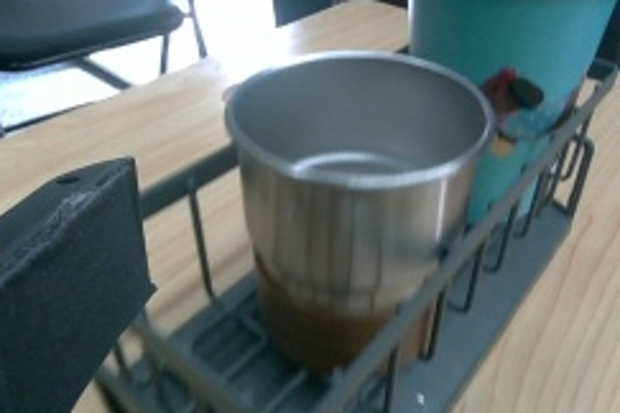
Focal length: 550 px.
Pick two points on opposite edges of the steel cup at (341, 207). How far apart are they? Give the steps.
Actual size ≈ 6.4 cm
Edges: (249, 227), (471, 180)
Size in the image = √((471 - 249)² + (227 - 180)²) = 227 px
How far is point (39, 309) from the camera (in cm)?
6.4
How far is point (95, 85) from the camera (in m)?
1.694
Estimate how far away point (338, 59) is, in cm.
19.2
